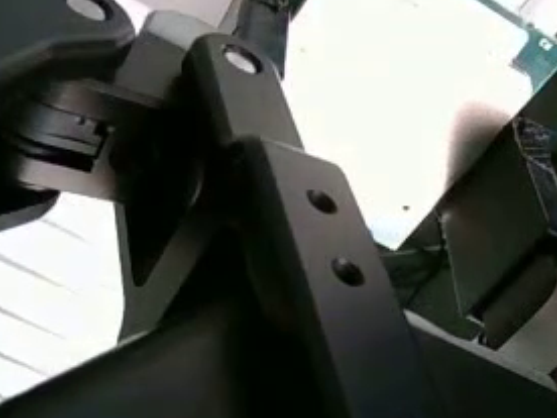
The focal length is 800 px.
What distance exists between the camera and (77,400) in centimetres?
6.8

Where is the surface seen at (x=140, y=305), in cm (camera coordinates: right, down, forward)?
(-1.9, 1.3, 10.9)

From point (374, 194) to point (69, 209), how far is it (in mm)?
295

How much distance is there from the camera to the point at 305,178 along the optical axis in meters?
0.10

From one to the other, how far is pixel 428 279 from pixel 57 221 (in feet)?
3.80

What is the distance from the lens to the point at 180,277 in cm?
10.3

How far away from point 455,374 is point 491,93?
79mm

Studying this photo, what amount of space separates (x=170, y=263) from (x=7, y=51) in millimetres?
32

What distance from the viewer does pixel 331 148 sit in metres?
0.16

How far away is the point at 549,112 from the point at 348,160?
119.5 centimetres

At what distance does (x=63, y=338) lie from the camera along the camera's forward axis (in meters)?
0.49

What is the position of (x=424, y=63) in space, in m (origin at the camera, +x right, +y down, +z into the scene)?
(0.027, -0.027, 0.150)

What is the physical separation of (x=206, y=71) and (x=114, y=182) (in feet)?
0.07

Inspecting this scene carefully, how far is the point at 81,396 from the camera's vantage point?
6.9 cm

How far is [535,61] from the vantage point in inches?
6.10

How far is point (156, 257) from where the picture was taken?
0.11 m

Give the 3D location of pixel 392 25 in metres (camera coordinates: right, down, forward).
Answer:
(0.021, -0.033, 0.145)

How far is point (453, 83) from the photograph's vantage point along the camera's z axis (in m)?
0.15
